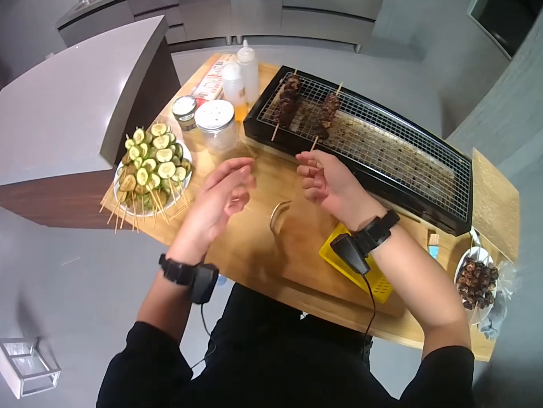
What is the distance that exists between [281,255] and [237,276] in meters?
0.098

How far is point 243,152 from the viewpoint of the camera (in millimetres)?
550

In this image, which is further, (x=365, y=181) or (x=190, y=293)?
(x=365, y=181)

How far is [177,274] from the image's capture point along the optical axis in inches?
13.76

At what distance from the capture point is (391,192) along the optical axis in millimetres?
511

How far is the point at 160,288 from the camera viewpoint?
0.339 meters

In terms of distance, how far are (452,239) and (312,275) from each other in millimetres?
405

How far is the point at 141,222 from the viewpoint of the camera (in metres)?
0.447

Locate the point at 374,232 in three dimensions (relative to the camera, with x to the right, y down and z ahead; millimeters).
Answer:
(150, 40, 323)

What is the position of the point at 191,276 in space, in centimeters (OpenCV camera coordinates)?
(-12.7, 11.5, 35.4)

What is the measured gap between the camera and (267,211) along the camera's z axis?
50.4 centimetres

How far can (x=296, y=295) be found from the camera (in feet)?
1.445

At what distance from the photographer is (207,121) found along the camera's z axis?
46.4 cm

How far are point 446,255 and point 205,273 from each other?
1.850ft

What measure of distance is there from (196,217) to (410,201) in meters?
0.482

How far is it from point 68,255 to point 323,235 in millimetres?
1363

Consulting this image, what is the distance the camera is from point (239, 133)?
1.846 ft

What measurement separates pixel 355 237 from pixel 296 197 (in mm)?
183

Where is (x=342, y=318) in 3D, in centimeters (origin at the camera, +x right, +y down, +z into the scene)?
(14.5, 22.8, 42.7)
